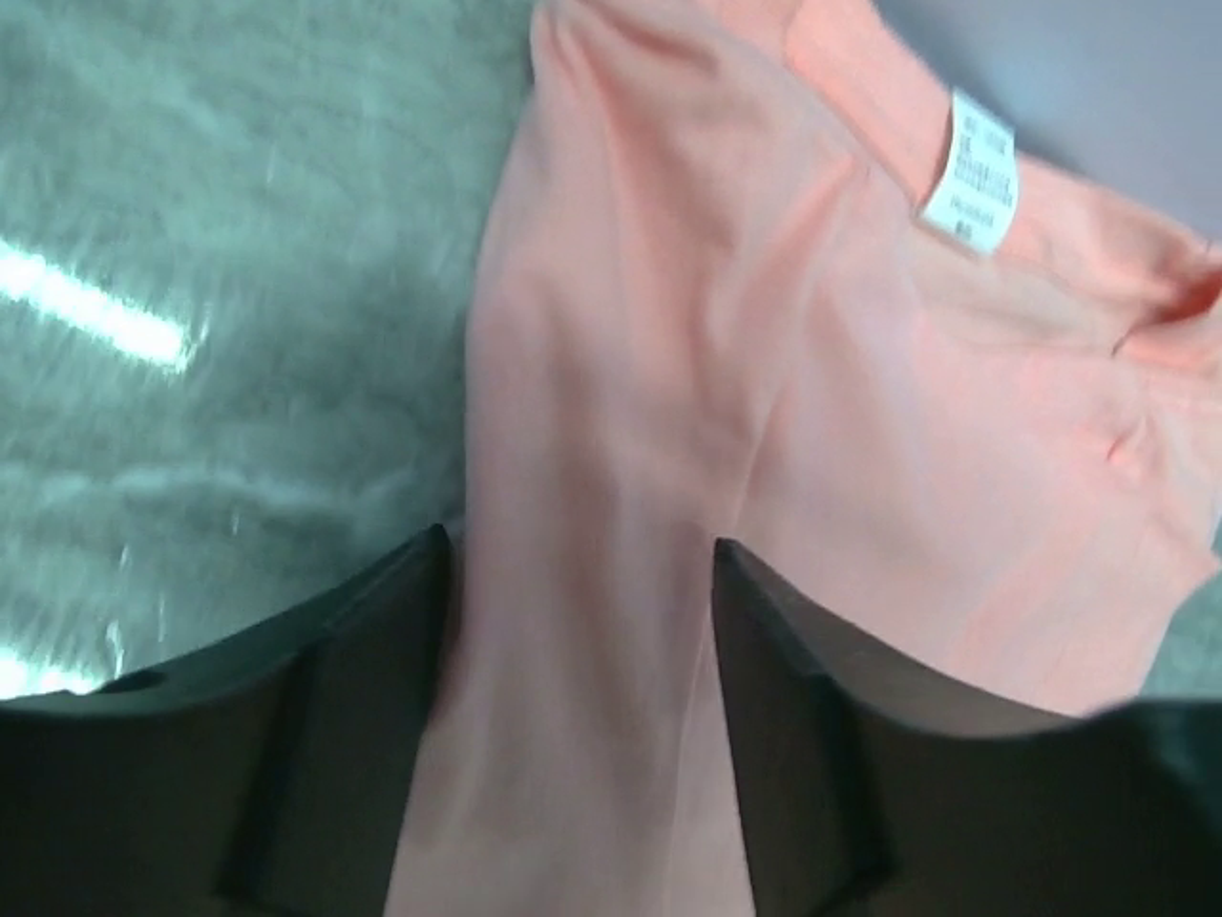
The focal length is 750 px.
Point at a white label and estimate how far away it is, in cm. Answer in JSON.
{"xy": [974, 205], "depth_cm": 19.1}
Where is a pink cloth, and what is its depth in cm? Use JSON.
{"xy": [728, 342], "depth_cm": 16.7}
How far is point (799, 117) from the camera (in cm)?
16.6
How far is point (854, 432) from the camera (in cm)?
18.5
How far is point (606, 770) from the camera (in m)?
0.166
